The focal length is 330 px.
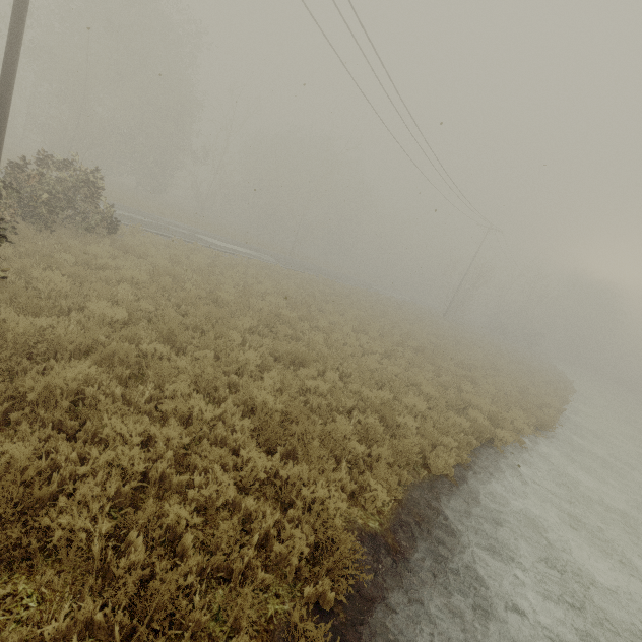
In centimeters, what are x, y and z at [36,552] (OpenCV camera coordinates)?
(-257, 209, 295)

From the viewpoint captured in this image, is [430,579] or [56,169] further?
[56,169]

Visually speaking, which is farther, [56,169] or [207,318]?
[56,169]

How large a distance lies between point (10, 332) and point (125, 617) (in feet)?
14.3

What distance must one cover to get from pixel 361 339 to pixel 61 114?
25.9 meters

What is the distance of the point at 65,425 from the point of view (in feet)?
14.6

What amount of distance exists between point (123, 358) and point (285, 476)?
3.46 m

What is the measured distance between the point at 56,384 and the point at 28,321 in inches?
75.5

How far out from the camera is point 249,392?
6.49 metres

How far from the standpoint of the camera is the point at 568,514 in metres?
8.17

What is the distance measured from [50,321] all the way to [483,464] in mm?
10290

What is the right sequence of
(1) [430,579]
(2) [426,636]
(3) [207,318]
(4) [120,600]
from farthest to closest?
(3) [207,318]
(1) [430,579]
(2) [426,636]
(4) [120,600]

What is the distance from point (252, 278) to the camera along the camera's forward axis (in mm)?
16162

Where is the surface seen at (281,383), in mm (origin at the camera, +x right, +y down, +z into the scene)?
(-910, 1458, 7581)

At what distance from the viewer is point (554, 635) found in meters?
4.70

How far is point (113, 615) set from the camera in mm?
2898

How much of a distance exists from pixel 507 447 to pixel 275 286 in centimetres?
1205

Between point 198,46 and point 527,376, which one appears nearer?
point 527,376

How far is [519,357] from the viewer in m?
33.0

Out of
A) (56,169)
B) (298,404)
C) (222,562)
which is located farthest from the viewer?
(56,169)
